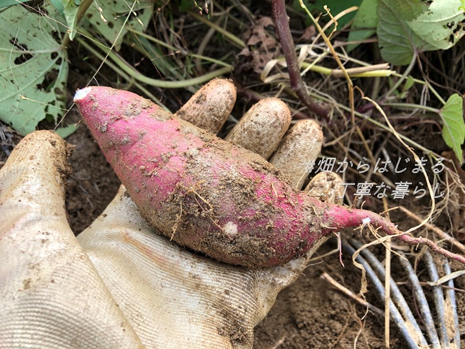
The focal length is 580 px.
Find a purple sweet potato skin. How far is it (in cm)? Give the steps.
Position in the image: (201, 184)
Edges: (74, 100), (305, 251)
Apparent size = sqrt((305 - 74)**2 + (251 - 100)**2) = 276 px
Physical size ~ 14.0 cm
Depth = focal length * physical size / apparent size = 580 * 14.0 / 276 = 29.4 cm
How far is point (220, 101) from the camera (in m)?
0.323
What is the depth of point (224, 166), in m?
0.294
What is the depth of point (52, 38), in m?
0.346
